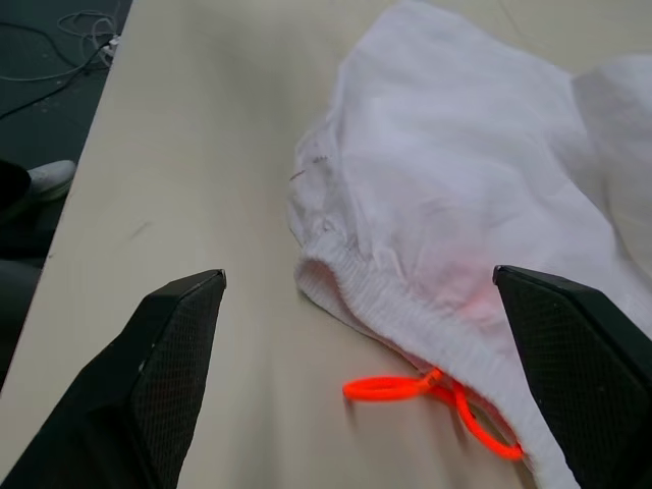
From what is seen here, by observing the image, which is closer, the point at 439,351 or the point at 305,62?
the point at 439,351

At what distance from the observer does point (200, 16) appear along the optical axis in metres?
0.324

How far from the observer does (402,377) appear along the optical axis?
0.184 m

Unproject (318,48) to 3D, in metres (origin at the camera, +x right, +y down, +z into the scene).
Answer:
(-0.002, -0.158, 0.322)

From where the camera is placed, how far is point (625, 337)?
6.4 centimetres

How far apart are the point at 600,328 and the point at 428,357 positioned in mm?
113

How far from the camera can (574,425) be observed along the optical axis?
0.235 feet

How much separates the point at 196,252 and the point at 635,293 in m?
0.230

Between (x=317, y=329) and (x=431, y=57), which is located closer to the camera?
(x=317, y=329)

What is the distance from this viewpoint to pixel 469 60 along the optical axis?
1.052 ft

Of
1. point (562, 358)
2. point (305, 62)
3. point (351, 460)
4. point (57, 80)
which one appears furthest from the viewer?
point (57, 80)

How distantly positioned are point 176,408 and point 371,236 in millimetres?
142

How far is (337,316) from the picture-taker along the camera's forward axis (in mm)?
192

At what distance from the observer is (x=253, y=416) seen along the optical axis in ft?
0.558

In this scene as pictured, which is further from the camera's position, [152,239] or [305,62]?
[305,62]

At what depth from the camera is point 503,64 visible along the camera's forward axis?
1.056 ft

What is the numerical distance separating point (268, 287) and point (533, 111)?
8.93 inches

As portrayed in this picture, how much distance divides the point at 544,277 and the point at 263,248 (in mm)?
150

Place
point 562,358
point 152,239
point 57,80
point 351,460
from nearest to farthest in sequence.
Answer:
point 562,358 → point 351,460 → point 152,239 → point 57,80

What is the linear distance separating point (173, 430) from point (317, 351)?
12.3cm

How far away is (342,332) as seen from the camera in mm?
192

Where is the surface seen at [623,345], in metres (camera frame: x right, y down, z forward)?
(0.048, 0.016, 0.062)

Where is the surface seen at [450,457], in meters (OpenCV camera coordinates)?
(0.056, 0.092, 0.172)
